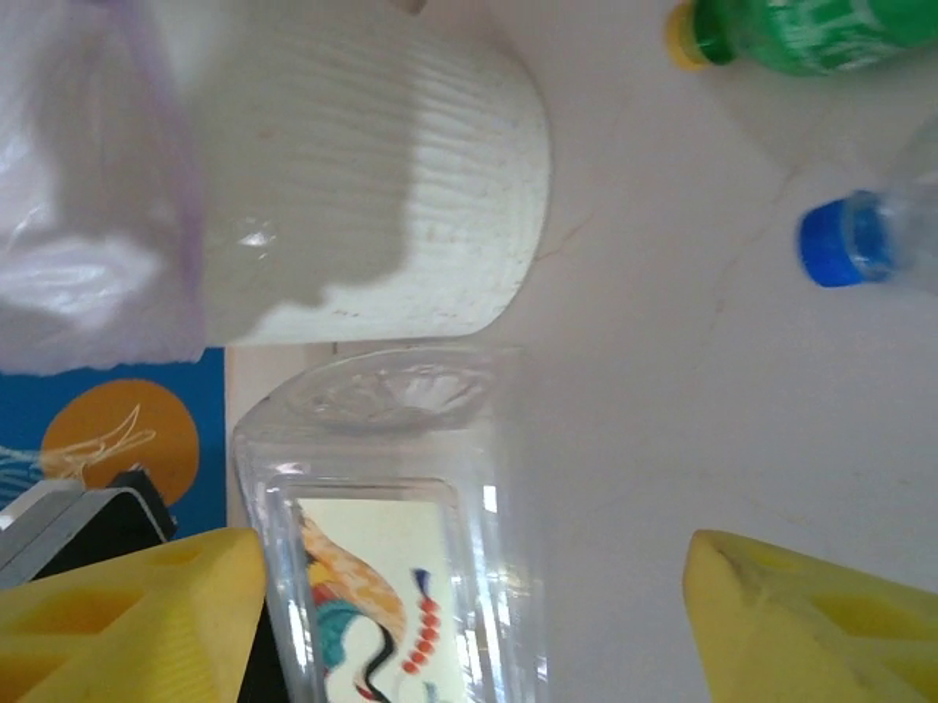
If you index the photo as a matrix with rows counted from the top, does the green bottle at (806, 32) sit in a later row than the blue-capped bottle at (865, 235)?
no

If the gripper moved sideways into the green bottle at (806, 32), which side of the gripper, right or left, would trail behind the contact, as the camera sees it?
left

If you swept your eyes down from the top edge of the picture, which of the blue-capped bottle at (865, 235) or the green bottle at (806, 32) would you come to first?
the green bottle

